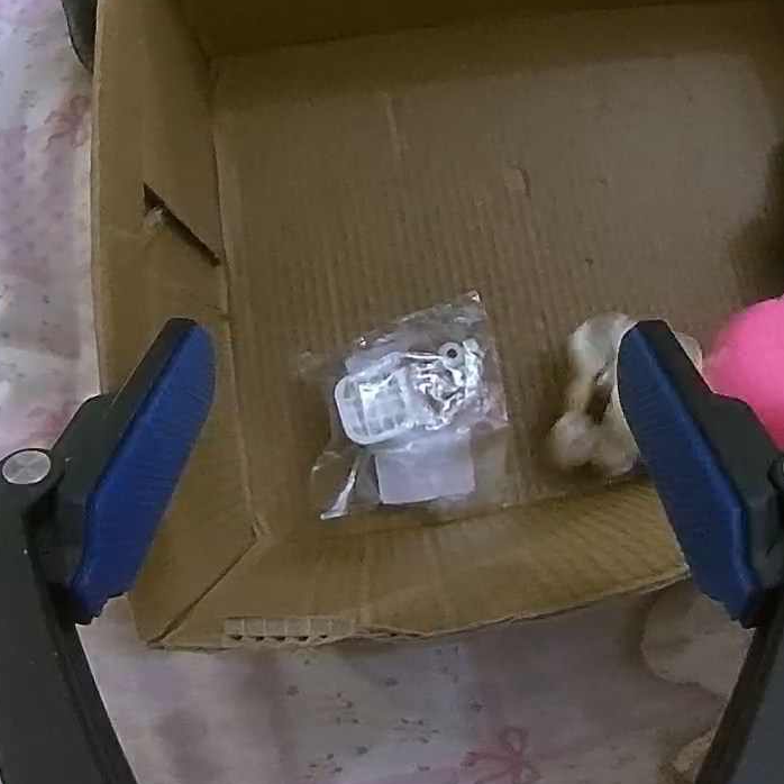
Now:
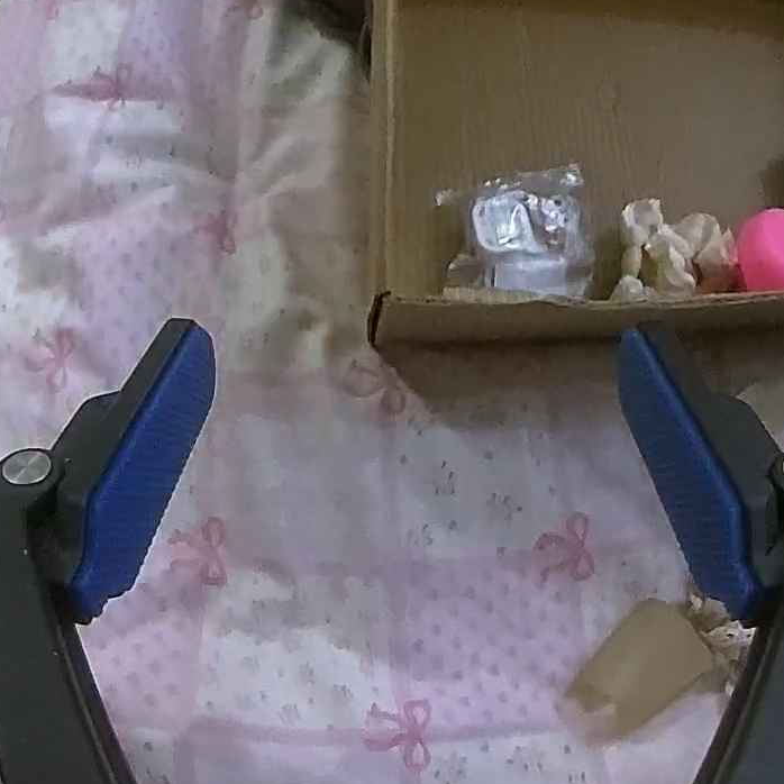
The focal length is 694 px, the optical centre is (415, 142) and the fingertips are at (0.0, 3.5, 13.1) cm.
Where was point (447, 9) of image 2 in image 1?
[284, 106]
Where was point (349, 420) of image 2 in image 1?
[223, 654]
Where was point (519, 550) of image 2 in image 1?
[445, 767]
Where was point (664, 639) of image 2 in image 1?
out of view
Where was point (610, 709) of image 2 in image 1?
out of view
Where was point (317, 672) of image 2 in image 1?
out of view
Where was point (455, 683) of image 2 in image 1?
out of view
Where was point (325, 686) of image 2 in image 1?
out of view
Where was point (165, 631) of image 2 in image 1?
out of view
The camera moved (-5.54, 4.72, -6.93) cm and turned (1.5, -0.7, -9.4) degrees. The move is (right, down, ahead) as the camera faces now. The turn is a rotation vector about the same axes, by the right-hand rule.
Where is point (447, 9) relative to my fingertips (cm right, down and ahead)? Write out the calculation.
Same point in image 1: (284, 106)
Lens distortion: small
Without the rotation = (284, 106) rotated by (-1.5, 0.7, 9.4) degrees = (299, 104)
Shift in x = 299 - 447 = -148 px
Pixels from centre = 299 - 415 = -116 px
Depth = (focal length * move right - pixels from centre * move ahead) / shift = (694 * (-5.54) - (-116) * (-6.93)) / (-148) = (-3844.76 - 803.88) / (-148) = -4648.64 / (-148) = 31.4 cm
Right of the camera = (x - centre x) * depth / focal length = (447 - 415) * 31.4 / 694 = 1.4 cm
Down from the camera = (y - centre y) * depth / focal length = (9 - 142) * 31.4 / 694 = -6.0 cm
From the fingertips = (right, down, depth) - fingertips = (1.4, -6.0, 31.4) - (0.0, 3.5, 13.1) = (1.4, -9.5, 18.3) cm
Is that point where the fingertips would close? no
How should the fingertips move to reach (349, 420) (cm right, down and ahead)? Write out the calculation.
Same point in image 1: (223, 654)
Lens distortion: too large to triangulate
Estimated depth ≈ 22.3 cm
Right of the camera ≈ -2.2 cm
Down from the camera ≈ 9.5 cm
From the fingertips = (right, down, depth) - fingertips = (-2.2, 9.5, 22.3) - (0.0, 3.5, 13.1) = (-2.2, 6.0, 9.2) cm
Is that point where the fingertips would close? no
